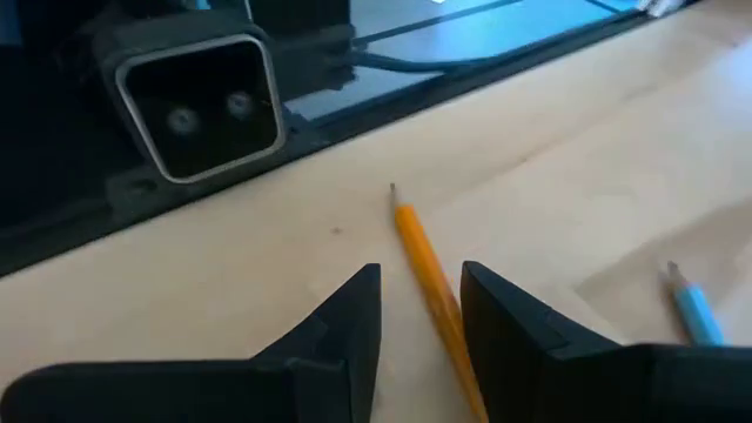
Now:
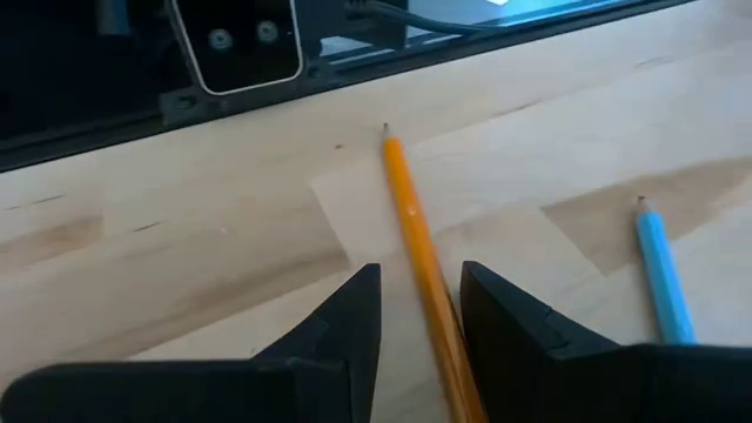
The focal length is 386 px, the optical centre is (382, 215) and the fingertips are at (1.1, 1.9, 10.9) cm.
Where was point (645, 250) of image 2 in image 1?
[694, 332]
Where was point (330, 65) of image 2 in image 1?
[308, 122]
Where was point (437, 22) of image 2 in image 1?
[418, 64]
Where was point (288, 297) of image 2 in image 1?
out of view
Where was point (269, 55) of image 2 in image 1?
[242, 128]
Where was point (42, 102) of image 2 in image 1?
out of view
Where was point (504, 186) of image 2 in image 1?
[530, 263]
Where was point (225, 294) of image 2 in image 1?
out of view
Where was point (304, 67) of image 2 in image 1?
[283, 133]
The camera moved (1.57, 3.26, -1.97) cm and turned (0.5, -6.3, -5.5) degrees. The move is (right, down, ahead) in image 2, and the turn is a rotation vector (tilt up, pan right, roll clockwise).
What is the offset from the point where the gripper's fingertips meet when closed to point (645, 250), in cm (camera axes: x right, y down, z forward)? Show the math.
Match in image 1: (694, 332)
Lens distortion: small
Corrected for the turn = (694, 332) rotated by (-0.5, 6.3, 5.5) degrees = (758, 383)
Shift in y = 383 - 250 = 133 px
Pixels from centre = 383 - 215 = 168 px
Depth = (focal length * move down - pixels from centre * move ahead) / shift = (386 * 3.26 - 168 * (-1.97)) / 133 = (1258.36 - (-330.96)) / 133 = 1589.32 / 133 = 11.9 cm
Right of the camera = (x - centre x) * depth / focal length = (645 - 382) * 11.9 / 386 = 8.1 cm
Down from the camera = (y - centre y) * depth / focal length = (250 - 215) * 11.9 / 386 = 1.1 cm
Offset = (right, down, depth) - fingertips = (8.1, 1.1, 11.9) - (1.1, 1.9, 10.9) = (7.0, -0.8, 1.0) cm
If I closed now, would that point be between the fingertips? no
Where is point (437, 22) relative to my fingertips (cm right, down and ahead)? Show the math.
Match in image 1: (418, 64)
Lens distortion: small
Corrected for the turn = (418, 64) rotated by (-0.5, 6.3, 5.5) degrees = (476, 71)
Shift in y = 71 - 22 = 49 px
Pixels from centre = 71 - 215 = -144 px
Depth = (focal length * move down - pixels from centre * move ahead) / shift = (386 * 3.26 - (-144) * (-1.97)) / 49 = (1258.36 - 283.68) / 49 = 974.68 / 49 = 19.9 cm
Right of the camera = (x - centre x) * depth / focal length = (437 - 382) * 19.9 / 386 = 2.8 cm
Down from the camera = (y - centre y) * depth / focal length = (22 - 215) * 19.9 / 386 = -9.9 cm
Offset = (right, down, depth) - fingertips = (2.8, -9.9, 19.9) - (1.1, 1.9, 10.9) = (1.7, -11.8, 9.0) cm
If I closed now, would that point be between the fingertips? no
